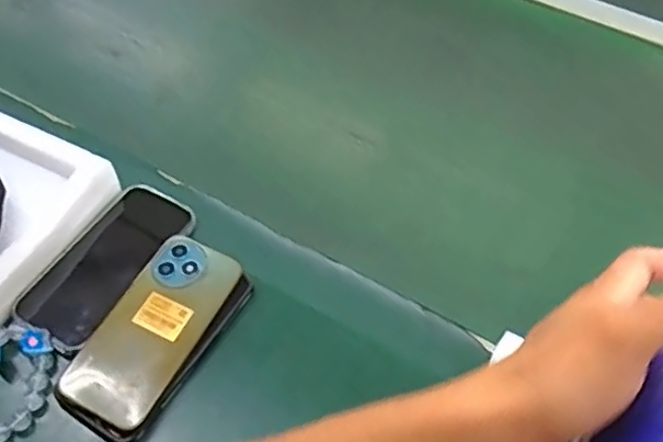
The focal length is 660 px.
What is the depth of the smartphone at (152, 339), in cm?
52.2
